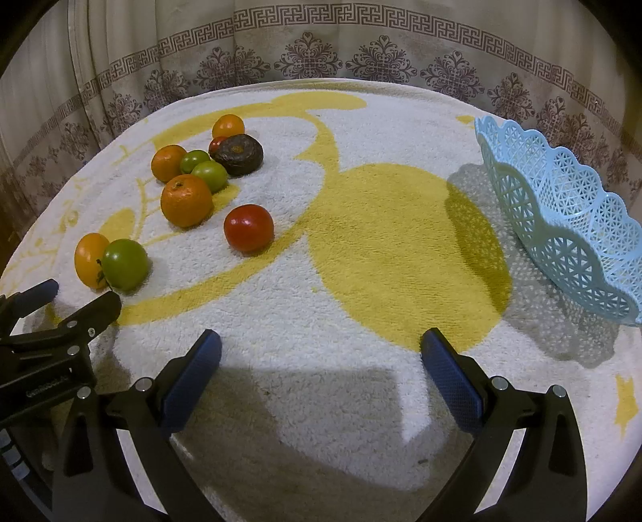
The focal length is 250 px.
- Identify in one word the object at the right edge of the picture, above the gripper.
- Basket
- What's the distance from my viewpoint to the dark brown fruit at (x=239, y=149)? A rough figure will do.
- Maybe 187 mm.
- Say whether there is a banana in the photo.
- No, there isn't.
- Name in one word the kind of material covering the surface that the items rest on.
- Cloth
